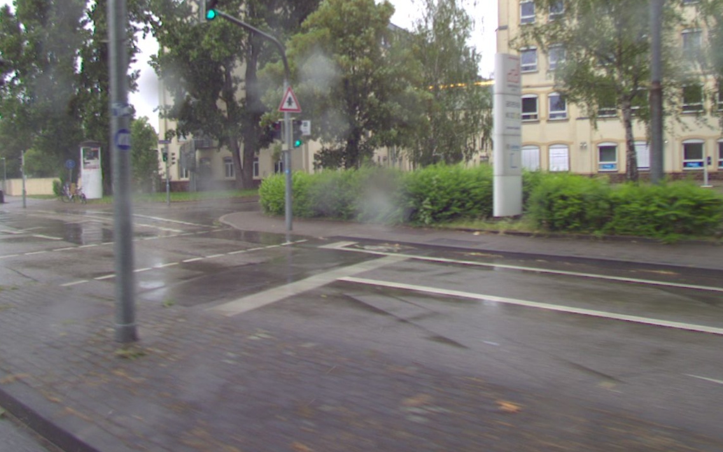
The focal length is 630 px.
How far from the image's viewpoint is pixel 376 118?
28.1m

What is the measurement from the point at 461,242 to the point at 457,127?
25111 mm

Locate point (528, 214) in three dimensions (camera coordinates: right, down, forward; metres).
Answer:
(3.82, -0.26, 14.88)

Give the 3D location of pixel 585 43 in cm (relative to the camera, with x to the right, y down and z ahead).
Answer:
(771, -614, 2203)

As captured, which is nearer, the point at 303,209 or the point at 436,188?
the point at 436,188

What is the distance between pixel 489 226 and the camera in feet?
51.2

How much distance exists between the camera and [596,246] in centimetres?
1269

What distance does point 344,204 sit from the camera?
19034 millimetres

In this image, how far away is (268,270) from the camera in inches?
402

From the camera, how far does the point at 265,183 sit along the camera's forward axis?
24.0 metres

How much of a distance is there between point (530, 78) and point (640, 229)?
38.5 meters

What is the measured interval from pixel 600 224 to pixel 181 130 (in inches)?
1711

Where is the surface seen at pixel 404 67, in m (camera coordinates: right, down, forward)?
(1.92, -6.99, 28.44)

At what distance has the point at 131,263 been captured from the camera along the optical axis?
1157 centimetres

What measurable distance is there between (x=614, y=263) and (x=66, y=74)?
4523cm

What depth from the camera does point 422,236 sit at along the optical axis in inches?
592

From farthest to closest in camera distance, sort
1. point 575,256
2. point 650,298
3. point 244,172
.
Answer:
point 244,172
point 650,298
point 575,256

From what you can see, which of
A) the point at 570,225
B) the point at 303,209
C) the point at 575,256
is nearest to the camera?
the point at 575,256

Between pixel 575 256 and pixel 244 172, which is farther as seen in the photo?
pixel 244 172

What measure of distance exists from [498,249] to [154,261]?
22.0ft

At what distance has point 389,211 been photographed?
1772 centimetres

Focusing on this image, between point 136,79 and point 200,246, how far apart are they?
43031 millimetres

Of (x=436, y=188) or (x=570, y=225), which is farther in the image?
(x=436, y=188)
